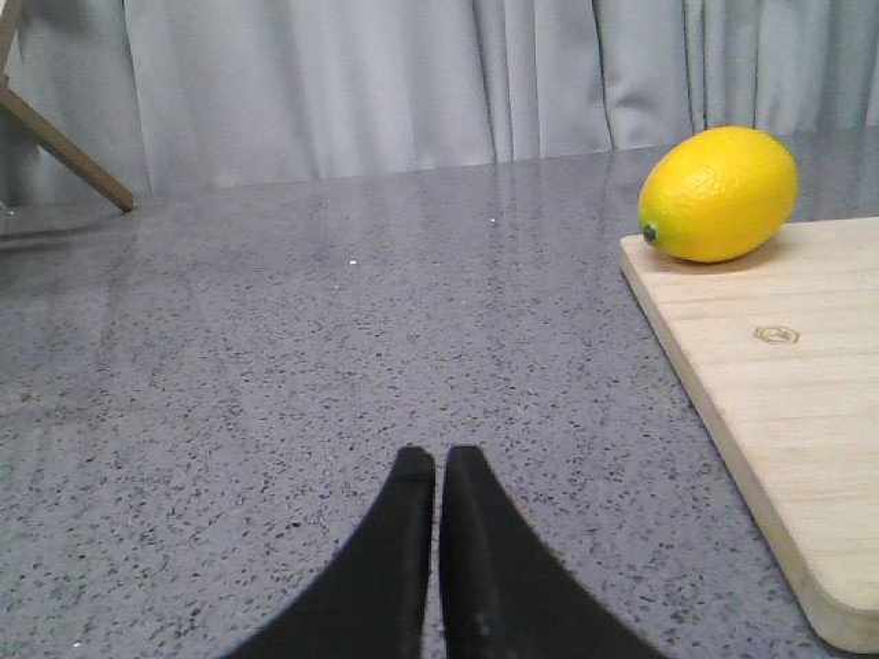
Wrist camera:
the lemon depth value (inches): 13.1
the lemon L/R: right
